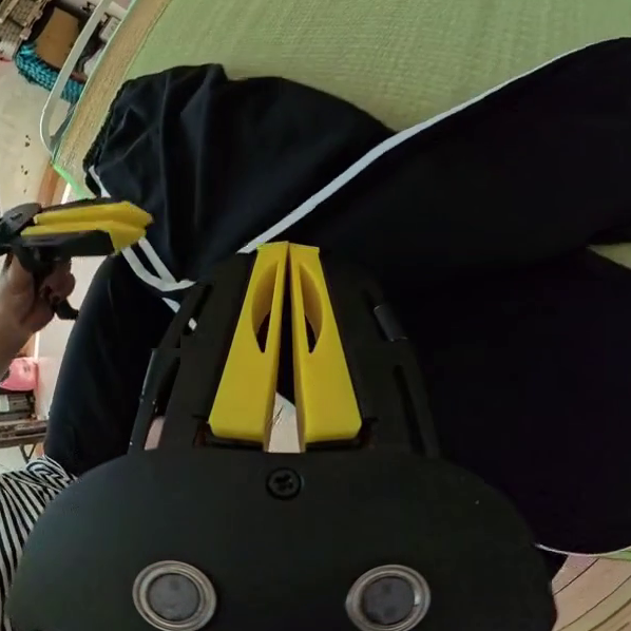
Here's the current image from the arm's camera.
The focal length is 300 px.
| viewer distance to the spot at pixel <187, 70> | 25.0 cm. |
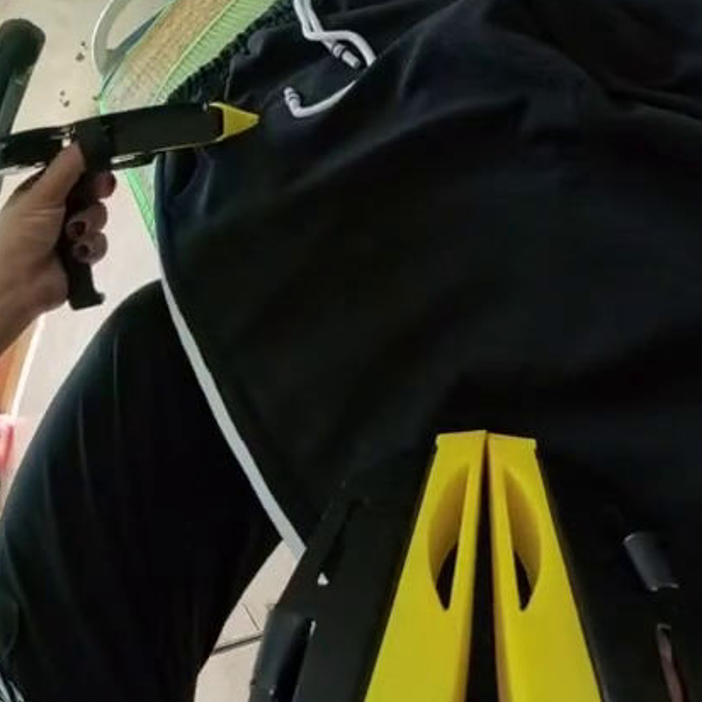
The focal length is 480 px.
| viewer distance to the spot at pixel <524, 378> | 15.9 cm. |
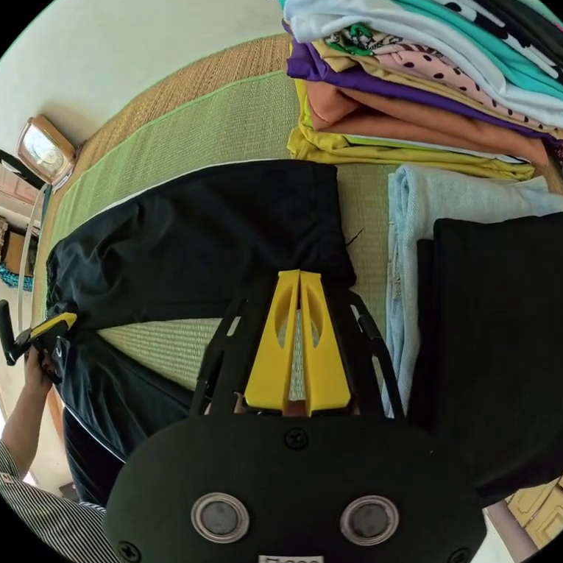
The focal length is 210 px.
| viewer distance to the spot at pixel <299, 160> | 19.1 cm. |
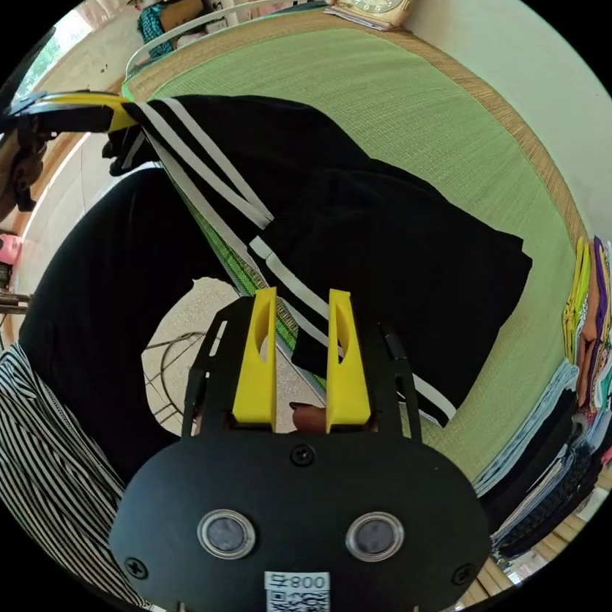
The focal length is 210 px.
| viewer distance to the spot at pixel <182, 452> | 4.3 cm. |
